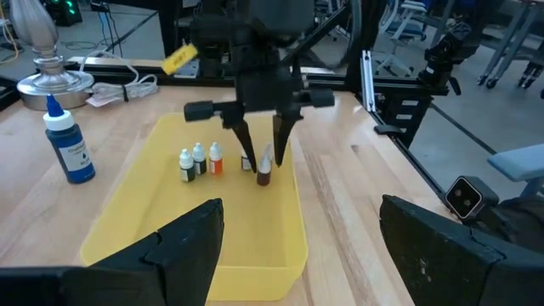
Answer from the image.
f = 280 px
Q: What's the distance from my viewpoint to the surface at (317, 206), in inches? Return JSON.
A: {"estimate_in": 14.7}
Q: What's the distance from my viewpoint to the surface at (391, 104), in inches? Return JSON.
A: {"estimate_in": 29.4}
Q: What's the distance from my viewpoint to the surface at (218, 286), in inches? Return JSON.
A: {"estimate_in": 9.4}
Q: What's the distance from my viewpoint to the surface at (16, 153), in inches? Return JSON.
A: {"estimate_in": 15.8}
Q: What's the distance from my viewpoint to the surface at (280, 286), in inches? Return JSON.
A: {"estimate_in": 9.8}
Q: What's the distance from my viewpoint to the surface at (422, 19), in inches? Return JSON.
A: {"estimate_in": 150.4}
